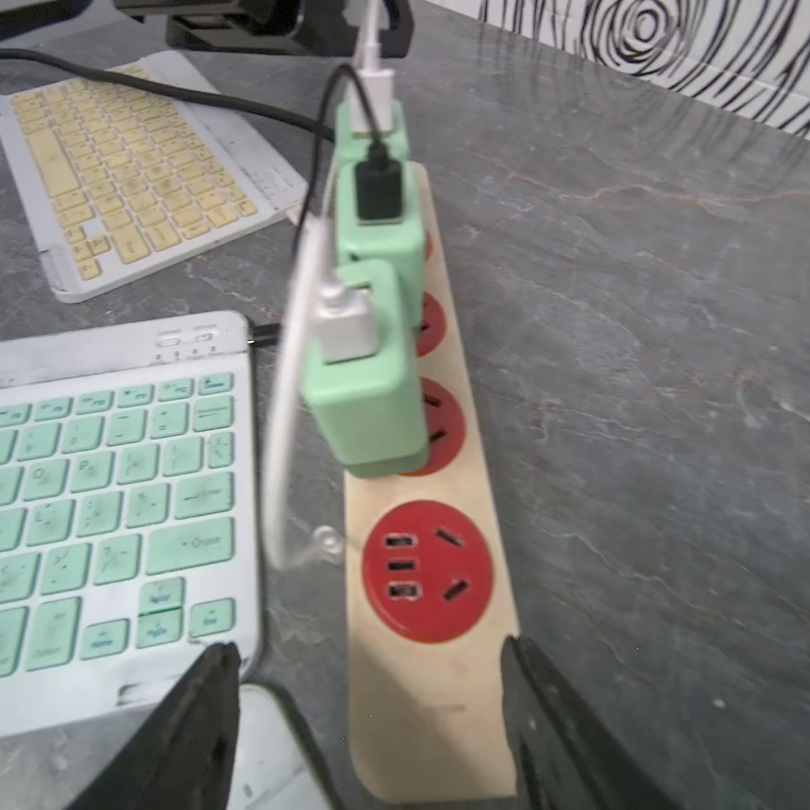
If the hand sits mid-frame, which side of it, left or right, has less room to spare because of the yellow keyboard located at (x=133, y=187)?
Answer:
Left
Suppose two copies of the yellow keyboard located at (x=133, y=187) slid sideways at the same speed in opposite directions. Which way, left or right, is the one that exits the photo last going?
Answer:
Right
